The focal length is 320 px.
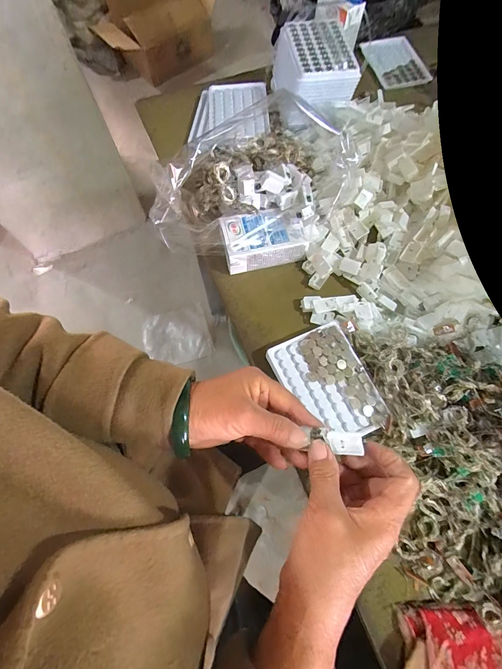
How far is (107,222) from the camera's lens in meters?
1.19

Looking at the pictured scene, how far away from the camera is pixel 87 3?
1303 millimetres

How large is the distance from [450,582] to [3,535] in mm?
380

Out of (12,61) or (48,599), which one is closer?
(48,599)

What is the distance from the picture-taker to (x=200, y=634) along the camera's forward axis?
22.4 cm

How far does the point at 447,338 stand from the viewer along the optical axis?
1.251 ft

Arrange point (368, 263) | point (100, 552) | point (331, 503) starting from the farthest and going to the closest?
1. point (368, 263)
2. point (331, 503)
3. point (100, 552)

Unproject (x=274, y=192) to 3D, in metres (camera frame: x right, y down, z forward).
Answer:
(0.029, -0.180, 0.400)

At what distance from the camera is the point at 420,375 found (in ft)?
1.16

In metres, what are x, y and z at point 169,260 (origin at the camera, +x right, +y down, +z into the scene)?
(-0.322, -0.291, 1.247)

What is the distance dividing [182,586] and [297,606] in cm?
7.7

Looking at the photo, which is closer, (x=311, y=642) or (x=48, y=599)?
(x=48, y=599)

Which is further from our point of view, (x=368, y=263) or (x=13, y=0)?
(x=13, y=0)

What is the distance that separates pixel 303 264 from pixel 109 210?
3.267 ft

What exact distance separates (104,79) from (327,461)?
6.200 ft

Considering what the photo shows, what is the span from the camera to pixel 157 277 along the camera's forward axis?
1.25m

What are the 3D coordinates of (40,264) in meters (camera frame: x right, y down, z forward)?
(-0.787, -0.263, 1.184)

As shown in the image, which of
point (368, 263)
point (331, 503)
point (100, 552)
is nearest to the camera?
point (100, 552)

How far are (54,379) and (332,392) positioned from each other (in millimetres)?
273

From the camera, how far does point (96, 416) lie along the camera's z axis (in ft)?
0.82

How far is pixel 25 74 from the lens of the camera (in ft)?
2.32

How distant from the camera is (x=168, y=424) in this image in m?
0.25

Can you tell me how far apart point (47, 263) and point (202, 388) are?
3.977 ft
